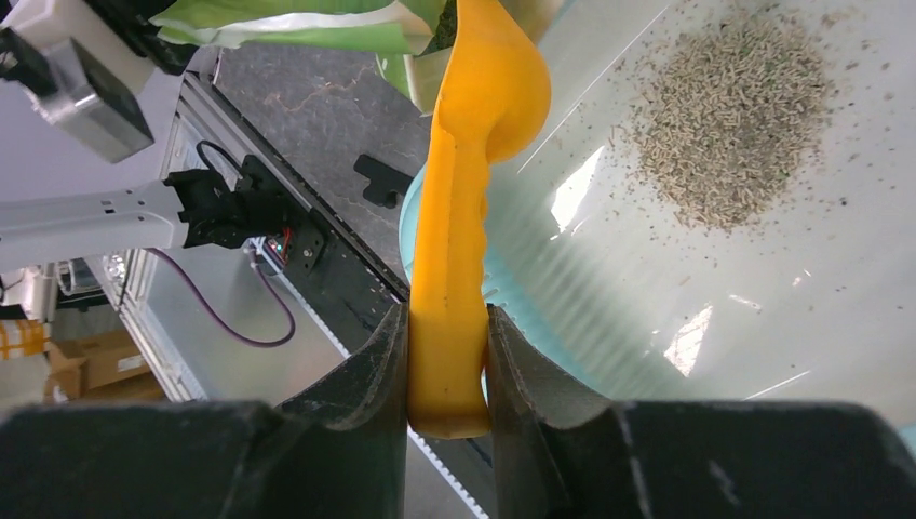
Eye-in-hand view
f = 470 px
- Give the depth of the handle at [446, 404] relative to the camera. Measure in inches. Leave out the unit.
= 4.6
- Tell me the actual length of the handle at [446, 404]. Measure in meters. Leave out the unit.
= 0.093
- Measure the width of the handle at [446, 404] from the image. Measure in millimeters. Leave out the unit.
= 20
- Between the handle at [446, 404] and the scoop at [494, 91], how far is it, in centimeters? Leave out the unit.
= 10.6
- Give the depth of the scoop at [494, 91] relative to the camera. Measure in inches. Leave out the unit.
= 6.4
